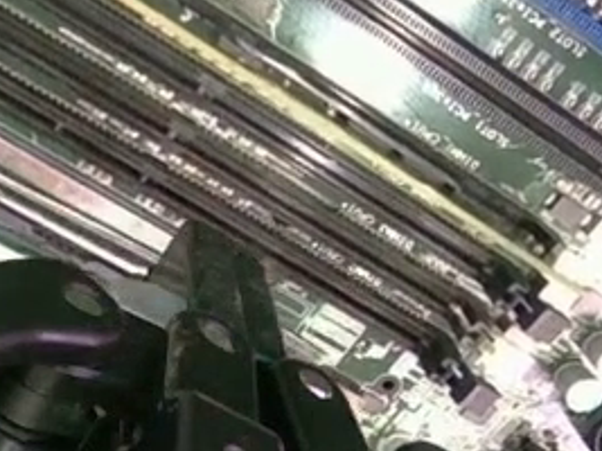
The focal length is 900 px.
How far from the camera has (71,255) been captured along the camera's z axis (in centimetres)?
18.1

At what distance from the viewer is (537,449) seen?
21.6 centimetres

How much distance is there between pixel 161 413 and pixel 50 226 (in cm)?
9.1

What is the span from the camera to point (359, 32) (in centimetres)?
17.5

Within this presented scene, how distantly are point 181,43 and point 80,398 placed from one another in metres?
0.086

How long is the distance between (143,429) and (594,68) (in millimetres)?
124

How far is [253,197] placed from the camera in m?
0.182

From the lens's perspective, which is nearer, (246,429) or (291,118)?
(246,429)

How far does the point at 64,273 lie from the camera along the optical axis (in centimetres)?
11.1

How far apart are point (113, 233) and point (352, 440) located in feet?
0.274

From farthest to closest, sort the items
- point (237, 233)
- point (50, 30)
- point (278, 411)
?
point (237, 233)
point (50, 30)
point (278, 411)

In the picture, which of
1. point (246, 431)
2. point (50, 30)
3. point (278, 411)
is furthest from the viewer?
point (50, 30)

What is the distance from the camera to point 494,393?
0.188 meters

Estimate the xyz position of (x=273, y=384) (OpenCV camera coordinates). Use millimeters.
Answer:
(-4, 22, 122)

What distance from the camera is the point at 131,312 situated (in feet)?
0.401

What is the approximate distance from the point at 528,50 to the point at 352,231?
0.154 feet

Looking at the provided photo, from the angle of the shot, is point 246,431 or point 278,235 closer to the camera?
point 246,431

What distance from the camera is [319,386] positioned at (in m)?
0.127

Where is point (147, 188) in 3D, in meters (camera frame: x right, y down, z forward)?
(-0.031, -0.007, 0.179)

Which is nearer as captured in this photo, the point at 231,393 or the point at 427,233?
the point at 231,393

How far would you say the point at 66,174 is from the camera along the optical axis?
17.7 centimetres

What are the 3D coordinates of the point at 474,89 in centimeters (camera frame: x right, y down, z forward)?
(3.1, -2.5, 17.5)

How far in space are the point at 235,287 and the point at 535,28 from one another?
8.0 cm
